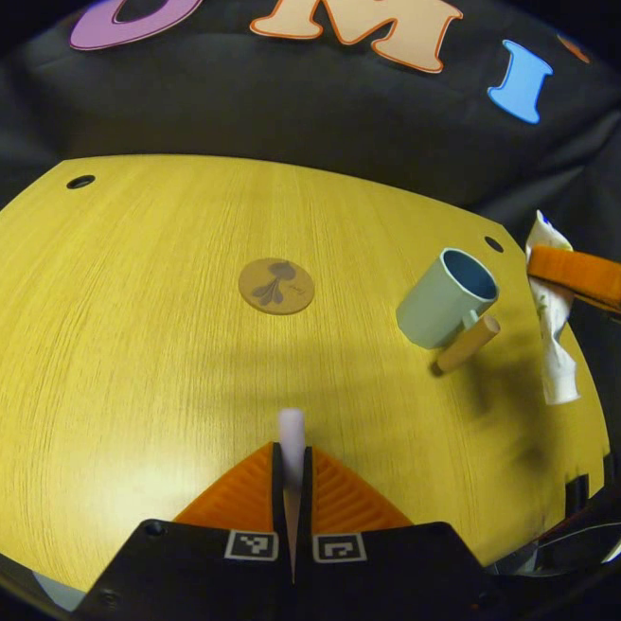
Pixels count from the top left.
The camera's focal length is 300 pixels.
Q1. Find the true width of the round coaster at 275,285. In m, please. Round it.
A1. 0.07 m

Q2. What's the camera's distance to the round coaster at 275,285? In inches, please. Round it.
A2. 11 in

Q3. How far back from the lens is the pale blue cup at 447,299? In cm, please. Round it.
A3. 23 cm

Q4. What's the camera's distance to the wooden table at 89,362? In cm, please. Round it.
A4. 19 cm

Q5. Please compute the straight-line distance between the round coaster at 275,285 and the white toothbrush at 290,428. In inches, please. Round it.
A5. 7 in

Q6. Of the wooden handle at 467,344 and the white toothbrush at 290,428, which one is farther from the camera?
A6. the wooden handle

